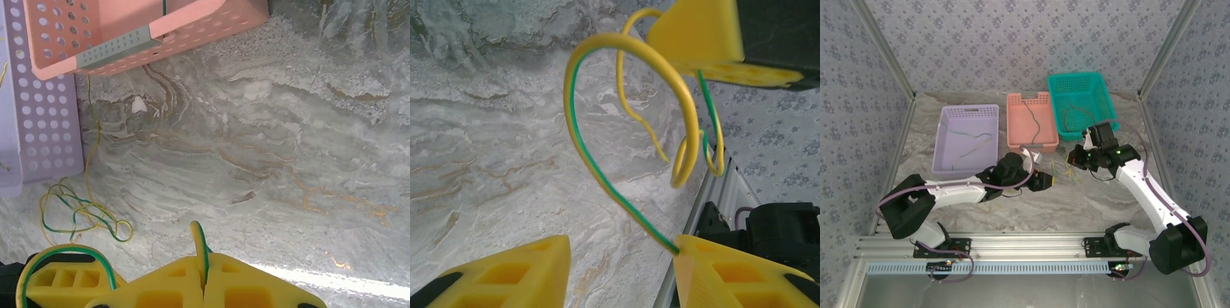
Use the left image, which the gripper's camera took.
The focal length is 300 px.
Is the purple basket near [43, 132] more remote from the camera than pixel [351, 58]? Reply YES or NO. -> YES
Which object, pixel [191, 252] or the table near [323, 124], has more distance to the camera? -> pixel [191, 252]
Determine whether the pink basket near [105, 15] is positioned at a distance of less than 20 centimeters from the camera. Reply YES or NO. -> NO
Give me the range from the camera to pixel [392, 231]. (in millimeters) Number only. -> 207
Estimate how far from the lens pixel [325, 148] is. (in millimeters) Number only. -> 226
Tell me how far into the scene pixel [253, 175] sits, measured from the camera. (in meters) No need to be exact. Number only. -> 0.26
